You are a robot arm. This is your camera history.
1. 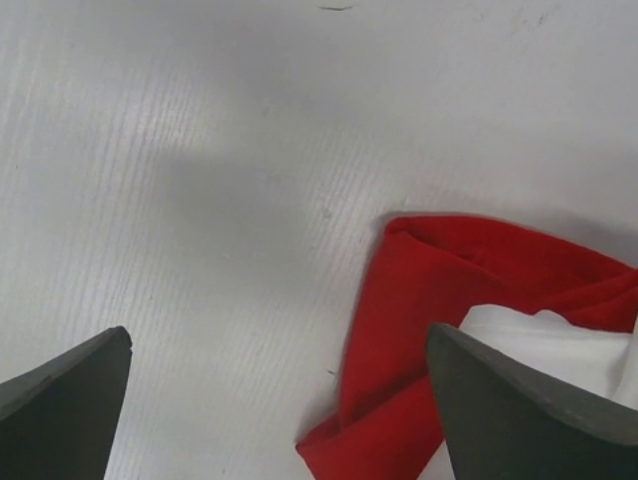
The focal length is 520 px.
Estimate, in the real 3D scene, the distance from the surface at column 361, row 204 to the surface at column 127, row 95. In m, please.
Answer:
My estimate is 0.117 metres.
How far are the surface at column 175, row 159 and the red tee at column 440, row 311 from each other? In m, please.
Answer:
Around 0.141 metres, point to point.
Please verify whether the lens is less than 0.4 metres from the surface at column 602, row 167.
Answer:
Yep.
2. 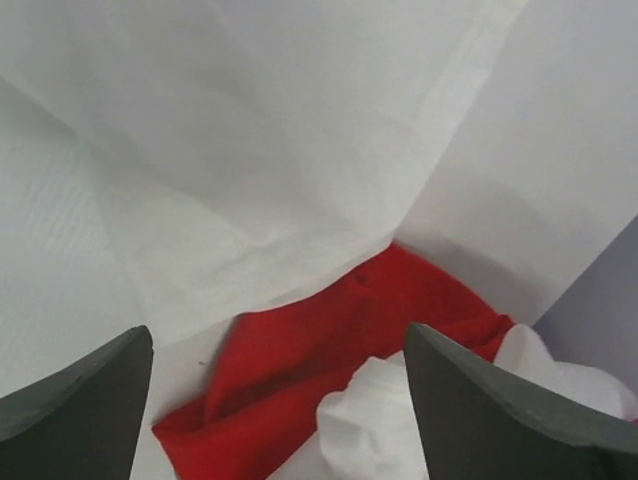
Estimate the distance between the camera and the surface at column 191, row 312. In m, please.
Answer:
0.236 metres, roughly.
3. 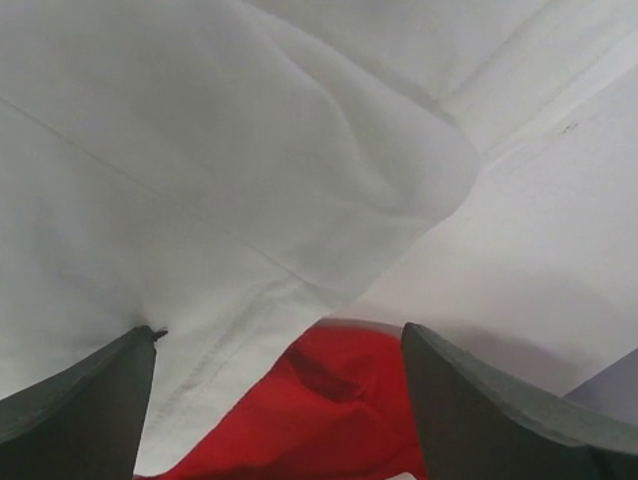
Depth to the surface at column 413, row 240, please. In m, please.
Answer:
That's 0.166 metres.
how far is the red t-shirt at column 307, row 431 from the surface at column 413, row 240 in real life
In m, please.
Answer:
Approximately 0.084 metres.
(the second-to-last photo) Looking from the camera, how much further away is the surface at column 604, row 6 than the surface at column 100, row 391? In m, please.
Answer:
The surface at column 604, row 6 is farther by 0.150 metres.
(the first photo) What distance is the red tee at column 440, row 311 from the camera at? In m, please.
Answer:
Approximately 0.246 metres.
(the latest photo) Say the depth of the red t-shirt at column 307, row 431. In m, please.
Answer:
I'd estimate 0.193 metres.
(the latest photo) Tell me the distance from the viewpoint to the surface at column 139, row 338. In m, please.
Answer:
The camera is 0.132 metres from the surface at column 139, row 338.
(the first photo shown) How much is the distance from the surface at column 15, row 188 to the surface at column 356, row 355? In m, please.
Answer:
About 0.178 metres apart.
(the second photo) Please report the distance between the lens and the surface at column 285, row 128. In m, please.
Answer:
0.212 metres, roughly.
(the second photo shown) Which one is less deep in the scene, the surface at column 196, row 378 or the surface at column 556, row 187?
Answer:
The surface at column 196, row 378.
